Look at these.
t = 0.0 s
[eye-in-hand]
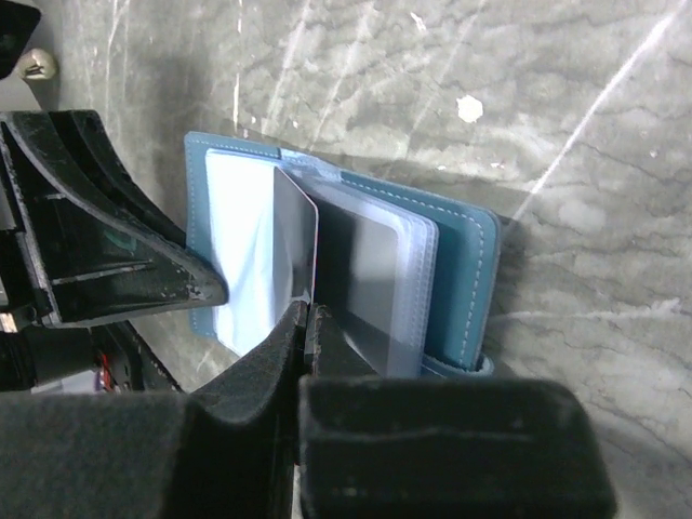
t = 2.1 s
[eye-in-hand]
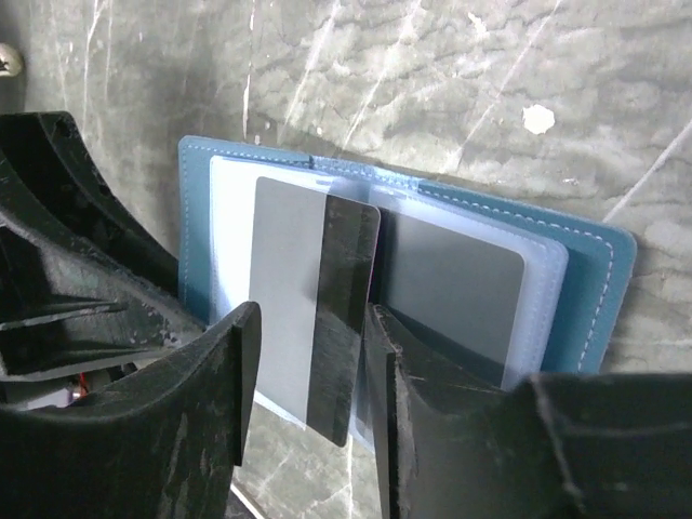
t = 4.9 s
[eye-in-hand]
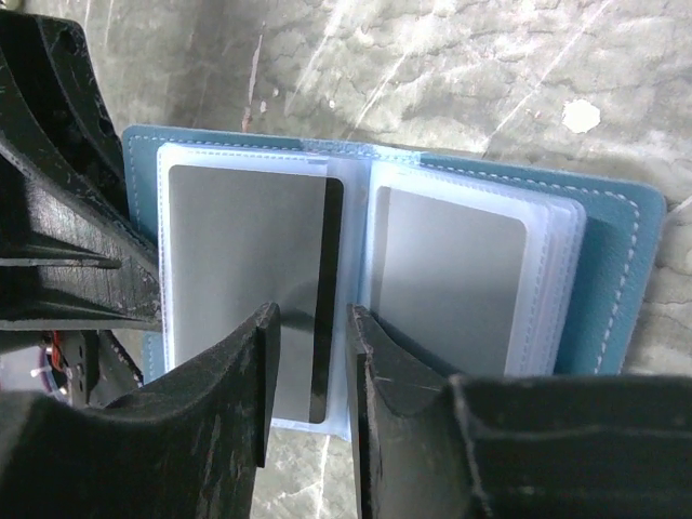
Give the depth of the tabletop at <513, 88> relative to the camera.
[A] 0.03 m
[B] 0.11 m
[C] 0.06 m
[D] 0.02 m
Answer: B
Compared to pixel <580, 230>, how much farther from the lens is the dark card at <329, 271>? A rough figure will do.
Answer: 0.04 m.
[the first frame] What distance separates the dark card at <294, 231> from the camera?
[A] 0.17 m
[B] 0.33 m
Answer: A
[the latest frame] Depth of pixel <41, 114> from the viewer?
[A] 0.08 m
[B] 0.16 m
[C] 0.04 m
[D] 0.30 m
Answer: B
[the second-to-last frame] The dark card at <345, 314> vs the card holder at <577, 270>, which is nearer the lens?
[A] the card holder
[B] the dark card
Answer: A
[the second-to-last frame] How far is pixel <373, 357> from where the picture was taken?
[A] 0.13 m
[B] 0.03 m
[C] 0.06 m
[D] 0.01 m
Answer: A
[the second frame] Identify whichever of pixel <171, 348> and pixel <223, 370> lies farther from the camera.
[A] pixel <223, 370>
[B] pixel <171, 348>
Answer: B
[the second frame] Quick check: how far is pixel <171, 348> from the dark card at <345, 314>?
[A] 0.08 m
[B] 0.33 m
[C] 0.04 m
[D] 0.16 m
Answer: A
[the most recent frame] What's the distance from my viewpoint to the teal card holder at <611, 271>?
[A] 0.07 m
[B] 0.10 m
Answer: B
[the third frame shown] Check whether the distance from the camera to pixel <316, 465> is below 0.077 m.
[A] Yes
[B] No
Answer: B
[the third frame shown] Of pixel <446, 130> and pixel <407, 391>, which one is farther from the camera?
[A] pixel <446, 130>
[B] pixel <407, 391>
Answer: A
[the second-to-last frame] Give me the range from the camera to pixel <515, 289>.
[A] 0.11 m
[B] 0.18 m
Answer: A
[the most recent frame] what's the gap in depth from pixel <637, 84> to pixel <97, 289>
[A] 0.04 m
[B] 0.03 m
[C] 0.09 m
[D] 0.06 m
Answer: D
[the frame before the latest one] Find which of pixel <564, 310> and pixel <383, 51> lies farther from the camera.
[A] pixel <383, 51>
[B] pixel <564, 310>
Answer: A
